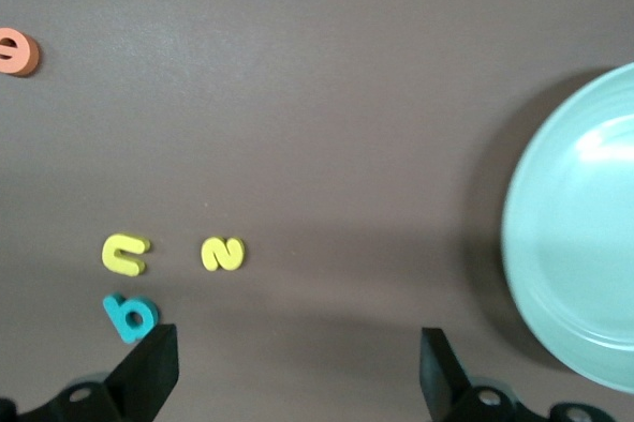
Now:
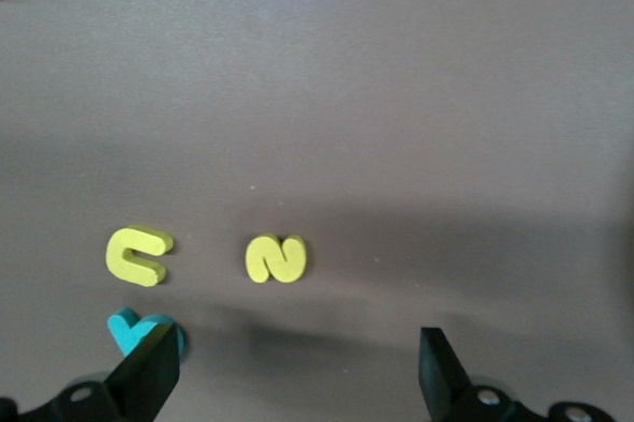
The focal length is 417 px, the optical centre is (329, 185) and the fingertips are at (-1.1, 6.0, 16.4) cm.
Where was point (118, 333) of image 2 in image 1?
[110, 311]
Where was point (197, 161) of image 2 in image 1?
[167, 186]
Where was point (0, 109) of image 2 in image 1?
[25, 152]
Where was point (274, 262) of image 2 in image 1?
[221, 256]
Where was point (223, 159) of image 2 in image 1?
[185, 185]
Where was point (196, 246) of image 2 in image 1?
[166, 246]
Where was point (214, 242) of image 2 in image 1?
[179, 243]
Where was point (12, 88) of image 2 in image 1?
[34, 138]
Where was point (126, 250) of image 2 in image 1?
[116, 250]
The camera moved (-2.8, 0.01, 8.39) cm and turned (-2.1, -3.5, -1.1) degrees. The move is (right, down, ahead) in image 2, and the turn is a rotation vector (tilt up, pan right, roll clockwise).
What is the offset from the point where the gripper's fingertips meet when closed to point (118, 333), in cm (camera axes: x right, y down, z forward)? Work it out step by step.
Same point in image 1: (110, 311)
Lens distortion: small
Without the rotation = (110, 311) rotated by (2.1, 3.5, 1.1) degrees = (141, 287)
Disparity in y = 287 - 333 = -46 px
Pixels from centre = 287 - 185 = 102 px
Depth = (focal length * move down - pixels from centre * move ahead) / disparity = (417 * 0.01 - 102 * 8.39) / (-46) = (4.17 - 855.78) / (-46) = -851.61 / (-46) = 18.5 cm
Right of the camera = (x - centre x) * depth / focal length = (118 - 329) * 18.5 / 417 = -9.4 cm
Down from the camera = (y - centre y) * depth / focal length = (333 - 185) * 18.5 / 417 = 6.6 cm
Offset = (right, down, depth) - fingertips = (-9.4, 6.6, 18.5) - (-1.1, 6.0, 16.4) = (-8.3, 0.6, 2.1) cm
If I closed now, would that point be between the fingertips? no
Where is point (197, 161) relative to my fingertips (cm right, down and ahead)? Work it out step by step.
Same point in image 1: (167, 186)
Lens distortion: small
Without the rotation = (167, 186) rotated by (2.1, 3.5, 1.1) degrees = (196, 168)
Disparity in y = 168 - 161 = 7 px, too small to triangulate
Estimated depth: about 17.7 cm
Right of the camera = (x - centre x) * depth / focal length = (197 - 329) * 17.7 / 417 = -5.6 cm
Down from the camera = (y - centre y) * depth / focal length = (161 - 185) * 17.7 / 417 = -1.0 cm
Offset = (right, down, depth) - fingertips = (-5.6, -1.0, 17.7) - (-1.1, 6.0, 16.4) = (-4.5, -7.0, 1.3) cm
If I closed now, would that point be between the fingertips? no
